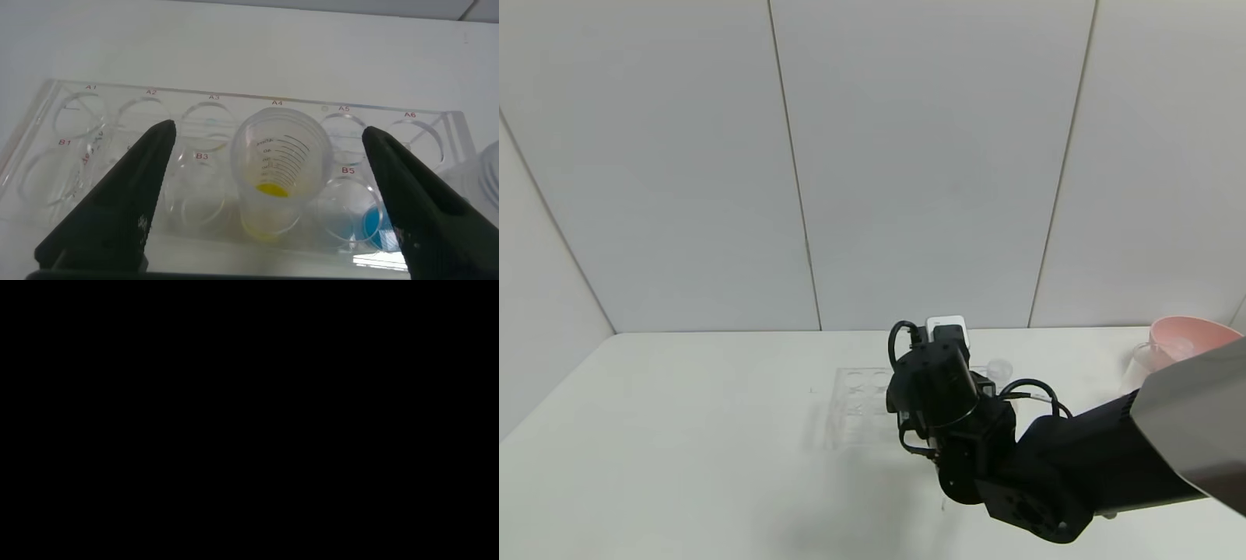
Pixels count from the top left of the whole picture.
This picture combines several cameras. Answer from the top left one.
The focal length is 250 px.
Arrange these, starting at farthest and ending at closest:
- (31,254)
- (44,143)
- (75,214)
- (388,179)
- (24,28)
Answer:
(24,28) → (44,143) → (31,254) → (388,179) → (75,214)

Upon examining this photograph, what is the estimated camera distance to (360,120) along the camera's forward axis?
21.9 cm

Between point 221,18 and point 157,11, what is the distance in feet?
0.242

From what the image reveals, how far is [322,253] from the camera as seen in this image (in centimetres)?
17.2

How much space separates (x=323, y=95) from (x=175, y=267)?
0.603ft

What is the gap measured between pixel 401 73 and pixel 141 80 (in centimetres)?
25.0

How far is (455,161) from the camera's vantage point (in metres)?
0.204

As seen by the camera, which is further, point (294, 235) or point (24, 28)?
point (24, 28)

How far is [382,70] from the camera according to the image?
0.804ft

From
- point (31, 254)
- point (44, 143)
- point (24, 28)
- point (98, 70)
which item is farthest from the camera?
point (24, 28)

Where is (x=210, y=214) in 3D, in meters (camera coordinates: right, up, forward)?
(-0.027, -0.051, 0.181)

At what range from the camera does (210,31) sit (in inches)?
10.52

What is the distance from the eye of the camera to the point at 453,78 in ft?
0.795

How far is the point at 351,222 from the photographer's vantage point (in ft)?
0.576

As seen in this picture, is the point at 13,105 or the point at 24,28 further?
the point at 24,28

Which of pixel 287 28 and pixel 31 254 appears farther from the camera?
pixel 287 28

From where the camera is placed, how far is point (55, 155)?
0.203 meters

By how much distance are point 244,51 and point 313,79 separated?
0.074m

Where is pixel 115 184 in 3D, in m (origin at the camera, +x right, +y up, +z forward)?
(-0.042, -0.013, 0.080)

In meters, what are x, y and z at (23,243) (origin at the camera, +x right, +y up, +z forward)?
(-0.155, -0.070, 0.173)

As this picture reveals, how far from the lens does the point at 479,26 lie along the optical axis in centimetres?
27.5

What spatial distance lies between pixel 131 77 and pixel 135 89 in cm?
1.6

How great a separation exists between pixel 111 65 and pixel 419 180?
10.43 inches
